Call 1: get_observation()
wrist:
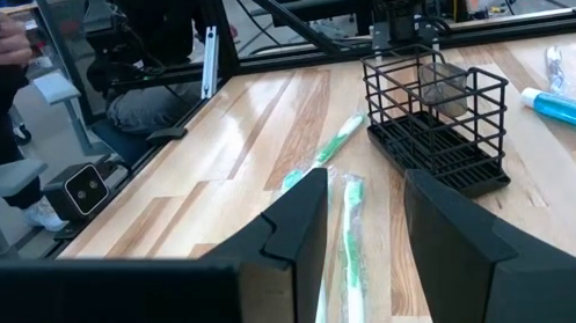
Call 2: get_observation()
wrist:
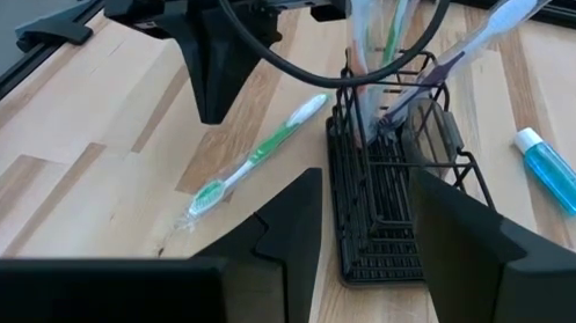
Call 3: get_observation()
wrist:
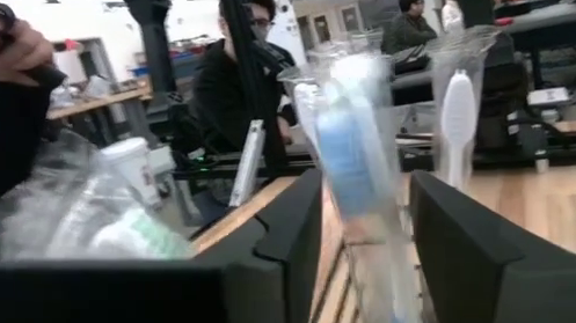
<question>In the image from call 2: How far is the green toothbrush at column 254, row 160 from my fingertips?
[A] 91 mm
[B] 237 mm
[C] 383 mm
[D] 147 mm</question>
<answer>[B]</answer>
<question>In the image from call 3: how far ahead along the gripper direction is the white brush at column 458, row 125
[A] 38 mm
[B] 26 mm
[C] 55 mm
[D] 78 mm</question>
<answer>[C]</answer>
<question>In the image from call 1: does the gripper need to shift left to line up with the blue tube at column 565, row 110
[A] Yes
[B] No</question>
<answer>[B]</answer>
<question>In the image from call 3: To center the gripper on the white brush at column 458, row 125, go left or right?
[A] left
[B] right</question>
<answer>[B]</answer>
